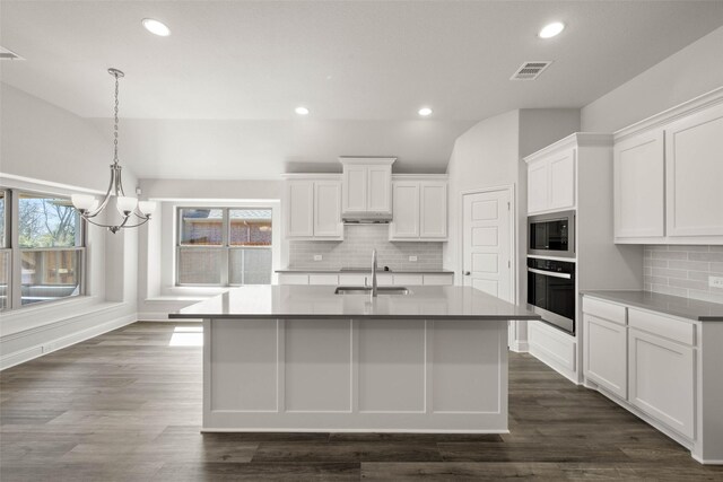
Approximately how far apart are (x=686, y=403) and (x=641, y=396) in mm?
391

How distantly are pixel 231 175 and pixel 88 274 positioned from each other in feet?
8.28

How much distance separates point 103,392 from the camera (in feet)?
10.6

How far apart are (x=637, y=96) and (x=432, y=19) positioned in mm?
2299

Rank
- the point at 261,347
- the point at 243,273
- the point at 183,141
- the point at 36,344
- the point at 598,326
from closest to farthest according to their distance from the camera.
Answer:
1. the point at 261,347
2. the point at 598,326
3. the point at 36,344
4. the point at 183,141
5. the point at 243,273

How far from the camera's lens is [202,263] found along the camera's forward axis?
21.6 ft

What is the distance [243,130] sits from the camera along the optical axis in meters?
5.10

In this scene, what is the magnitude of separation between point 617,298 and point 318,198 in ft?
13.3

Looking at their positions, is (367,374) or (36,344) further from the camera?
(36,344)

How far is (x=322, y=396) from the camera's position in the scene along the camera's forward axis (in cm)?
255

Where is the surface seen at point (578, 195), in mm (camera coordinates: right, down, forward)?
(1952, -406, 3307)

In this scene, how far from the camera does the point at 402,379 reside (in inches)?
100.0

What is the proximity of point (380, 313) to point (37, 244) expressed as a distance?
192 inches

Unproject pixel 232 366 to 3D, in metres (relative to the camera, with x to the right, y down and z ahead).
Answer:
(-0.89, 0.86, 2.53)

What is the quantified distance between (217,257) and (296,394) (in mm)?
4634

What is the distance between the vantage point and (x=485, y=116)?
4.63 meters

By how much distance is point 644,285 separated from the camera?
3.29 meters

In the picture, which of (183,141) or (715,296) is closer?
(715,296)

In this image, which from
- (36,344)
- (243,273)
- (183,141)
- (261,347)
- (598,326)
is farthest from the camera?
(243,273)

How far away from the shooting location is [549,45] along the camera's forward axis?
292 centimetres

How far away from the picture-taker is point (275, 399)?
2.55m

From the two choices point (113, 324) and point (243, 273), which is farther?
point (243, 273)

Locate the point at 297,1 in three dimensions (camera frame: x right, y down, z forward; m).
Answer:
(-0.41, -1.55, 2.38)
